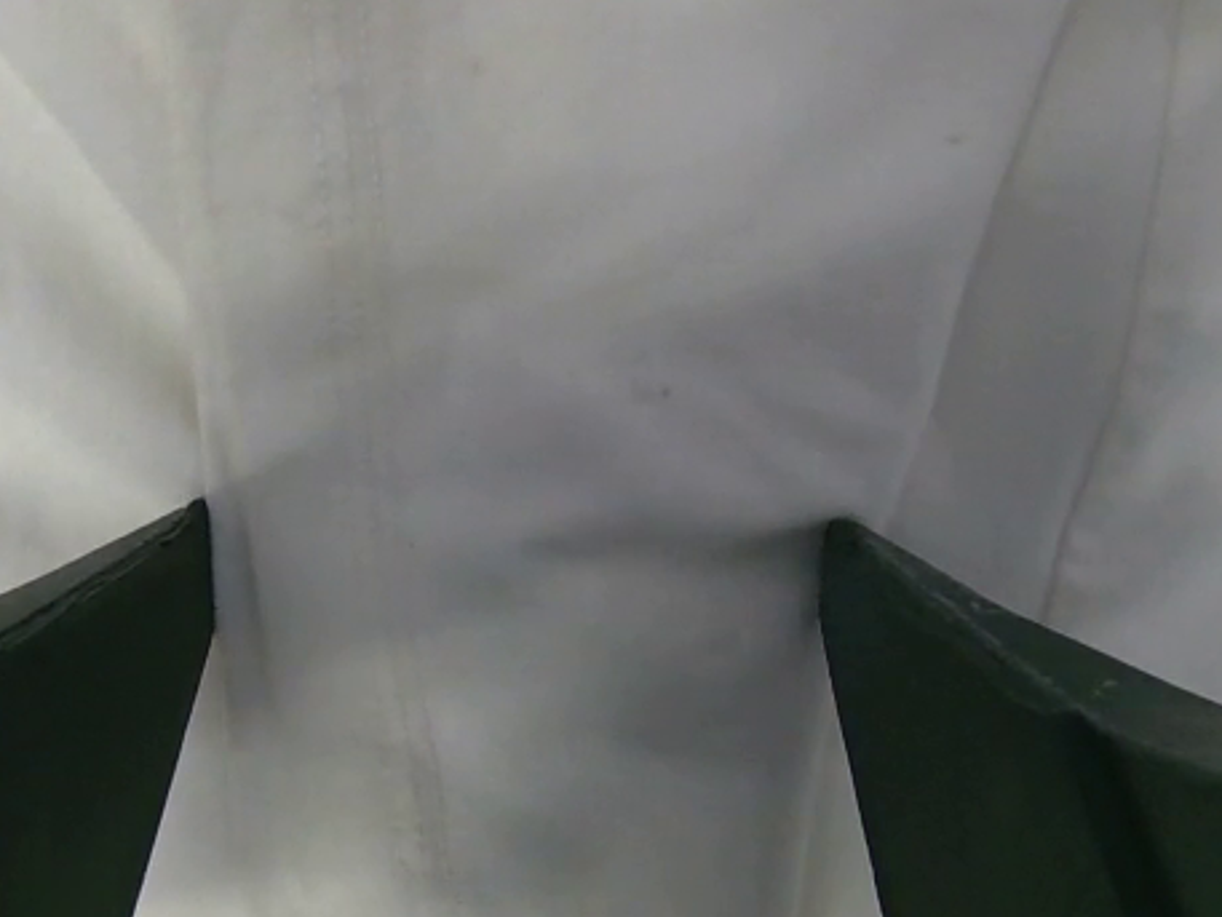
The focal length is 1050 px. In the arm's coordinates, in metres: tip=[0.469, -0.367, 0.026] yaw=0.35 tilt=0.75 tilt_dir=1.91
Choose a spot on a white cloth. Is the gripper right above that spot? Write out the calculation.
White cloth: at (1132, 397)
Going straight down, the gripper lands at: (518, 540)
Gap right in the picture ≈ 0.088 m
Gap up in the picture ≈ 0.021 m
Picture right, in the arm's axes = (cos(yaw), sin(yaw)) = (cos(0.35), sin(0.35)) = (0.939, 0.343)
Picture up, in the arm's axes = (-sin(yaw), cos(yaw)) = (-0.343, 0.939)
Move = gap right * picture right + gap up * picture up = 0.088 * (0.939, 0.343) + 0.021 * (-0.343, 0.939) = (0.075, 0.050) m
Target = tip + move = (0.469, -0.367) + (0.075, 0.050) = (0.544, -0.317) m
Length of the move = sqrt(0.075^2 + 0.050^2) = 0.090 m
Lined up (within 0.02 m)? 0.090 >= 0.02, so no
